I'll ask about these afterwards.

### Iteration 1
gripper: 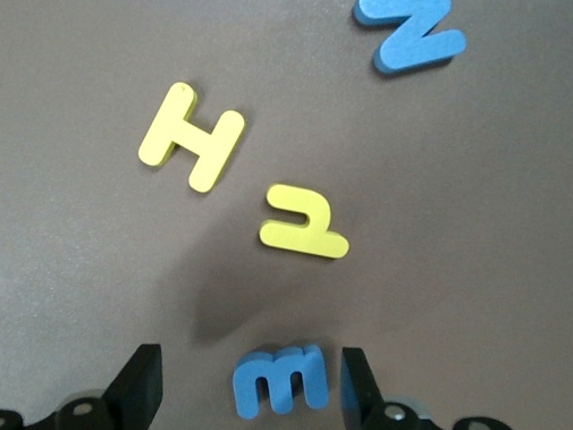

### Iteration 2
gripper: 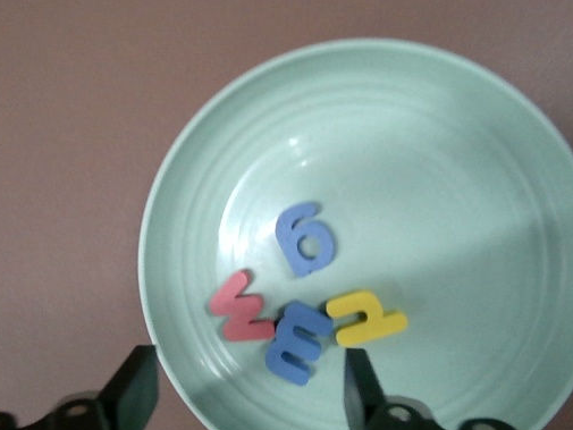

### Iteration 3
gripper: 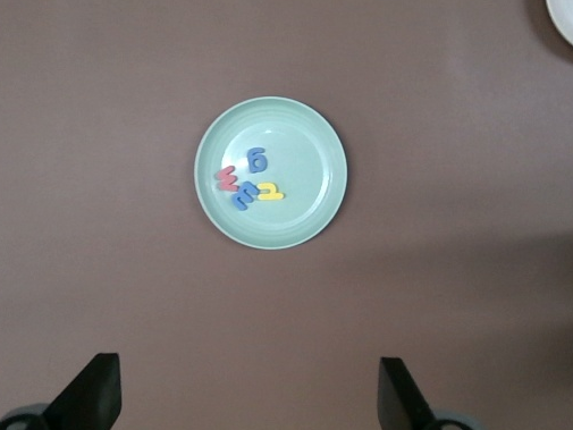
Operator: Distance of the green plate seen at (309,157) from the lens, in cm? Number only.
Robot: 59.1
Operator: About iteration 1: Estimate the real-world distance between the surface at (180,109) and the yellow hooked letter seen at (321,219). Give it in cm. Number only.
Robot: 6.4
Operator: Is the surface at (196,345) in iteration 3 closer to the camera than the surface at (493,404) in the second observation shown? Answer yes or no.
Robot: no
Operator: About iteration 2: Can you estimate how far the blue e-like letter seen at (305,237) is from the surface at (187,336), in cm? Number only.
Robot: 7.5
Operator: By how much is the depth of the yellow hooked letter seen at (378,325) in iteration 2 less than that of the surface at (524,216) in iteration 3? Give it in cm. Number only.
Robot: 39.3
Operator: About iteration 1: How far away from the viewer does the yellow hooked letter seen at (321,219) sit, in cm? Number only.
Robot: 16.3
